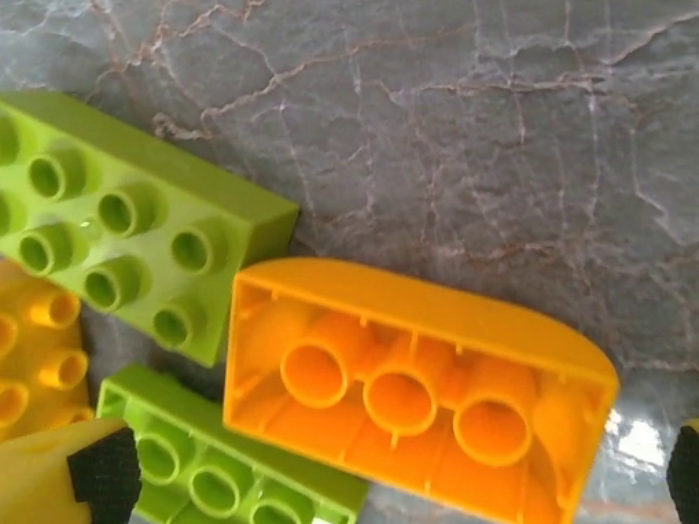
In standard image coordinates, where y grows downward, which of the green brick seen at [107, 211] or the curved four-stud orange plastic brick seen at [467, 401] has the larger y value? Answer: the curved four-stud orange plastic brick
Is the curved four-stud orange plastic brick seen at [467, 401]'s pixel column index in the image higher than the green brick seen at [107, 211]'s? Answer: yes
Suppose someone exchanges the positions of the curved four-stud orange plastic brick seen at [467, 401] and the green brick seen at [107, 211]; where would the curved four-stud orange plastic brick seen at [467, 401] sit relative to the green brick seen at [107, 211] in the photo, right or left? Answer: left
